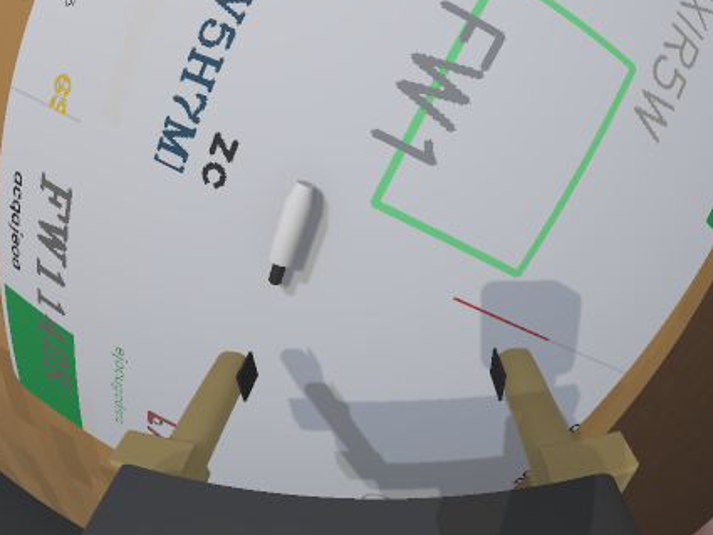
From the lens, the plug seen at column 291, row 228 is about 13.6 centimetres away.
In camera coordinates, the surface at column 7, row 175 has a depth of 14.7 centimetres.
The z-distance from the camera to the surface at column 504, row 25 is 11.0 centimetres.
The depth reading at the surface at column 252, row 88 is 12.7 centimetres.
